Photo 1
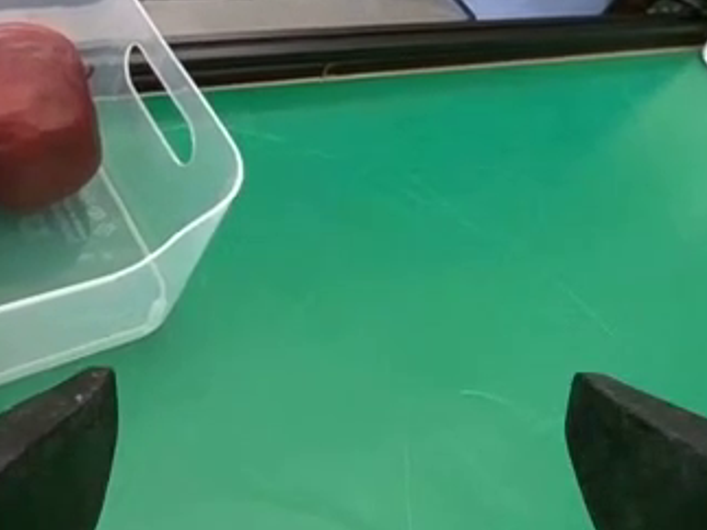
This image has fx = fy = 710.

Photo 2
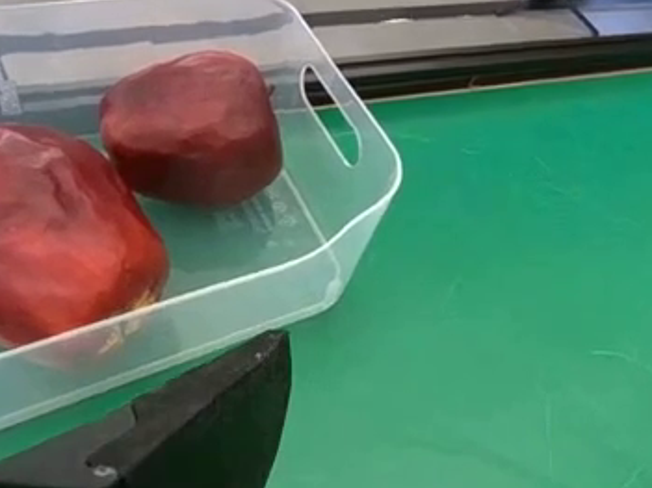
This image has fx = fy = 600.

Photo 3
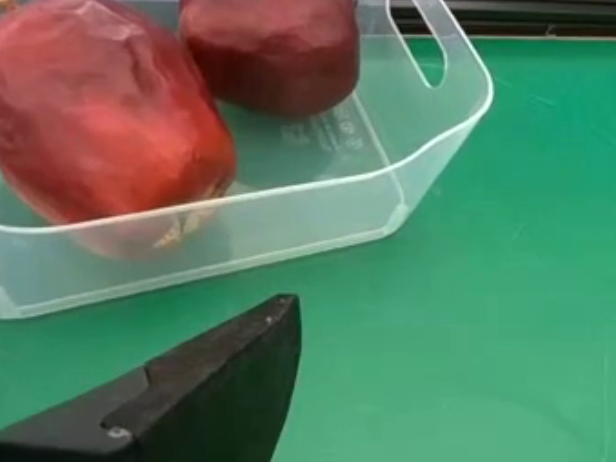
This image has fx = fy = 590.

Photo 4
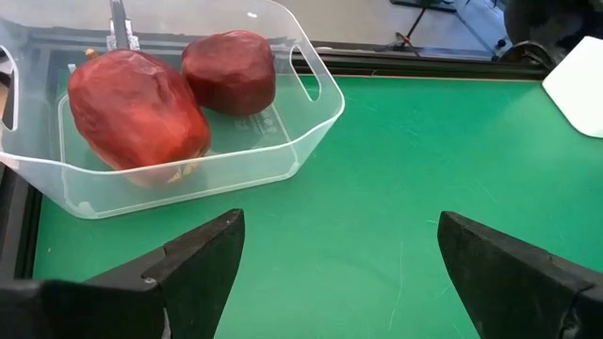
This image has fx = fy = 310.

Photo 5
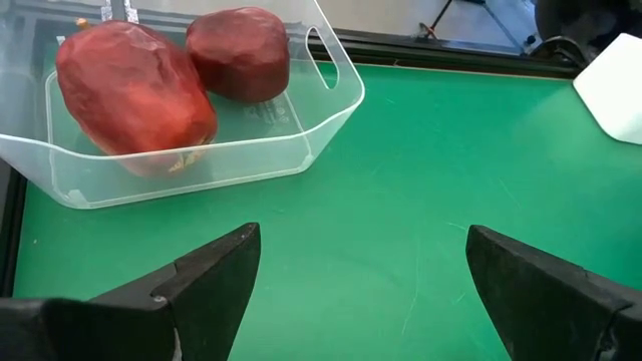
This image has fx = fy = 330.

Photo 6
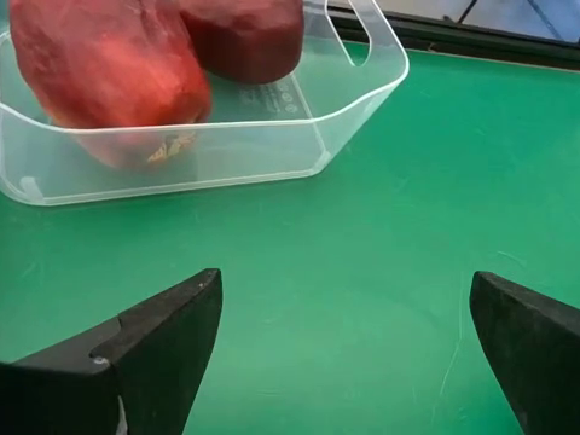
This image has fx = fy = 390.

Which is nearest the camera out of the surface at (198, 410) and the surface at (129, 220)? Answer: surface at (198, 410)
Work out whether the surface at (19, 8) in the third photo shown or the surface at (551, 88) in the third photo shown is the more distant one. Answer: surface at (551, 88) in the third photo shown
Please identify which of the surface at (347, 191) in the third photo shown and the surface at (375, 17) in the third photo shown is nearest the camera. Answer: surface at (347, 191) in the third photo shown
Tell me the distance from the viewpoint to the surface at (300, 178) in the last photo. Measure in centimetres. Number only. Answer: 24.0
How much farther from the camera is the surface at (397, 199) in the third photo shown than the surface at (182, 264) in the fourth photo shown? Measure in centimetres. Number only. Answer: 17.6
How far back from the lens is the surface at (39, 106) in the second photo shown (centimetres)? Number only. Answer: 32.3
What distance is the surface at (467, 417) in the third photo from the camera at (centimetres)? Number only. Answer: 23.4
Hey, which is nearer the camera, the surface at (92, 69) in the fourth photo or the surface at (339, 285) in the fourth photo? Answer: surface at (92, 69) in the fourth photo
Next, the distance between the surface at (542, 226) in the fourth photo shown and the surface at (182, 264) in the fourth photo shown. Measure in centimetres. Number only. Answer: 40.7
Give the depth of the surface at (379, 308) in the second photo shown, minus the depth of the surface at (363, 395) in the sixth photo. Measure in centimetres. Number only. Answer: 11.7
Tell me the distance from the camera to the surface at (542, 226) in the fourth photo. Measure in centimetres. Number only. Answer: 34.3
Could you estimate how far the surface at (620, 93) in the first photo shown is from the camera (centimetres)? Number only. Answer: 55.4
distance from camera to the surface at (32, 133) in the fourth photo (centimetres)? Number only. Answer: 20.6
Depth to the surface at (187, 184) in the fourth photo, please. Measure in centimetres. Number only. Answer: 22.0
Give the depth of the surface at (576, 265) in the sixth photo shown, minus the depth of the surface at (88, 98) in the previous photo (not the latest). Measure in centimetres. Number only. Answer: 10.5
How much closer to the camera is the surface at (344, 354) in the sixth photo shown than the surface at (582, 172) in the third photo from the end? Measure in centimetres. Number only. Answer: 23.4
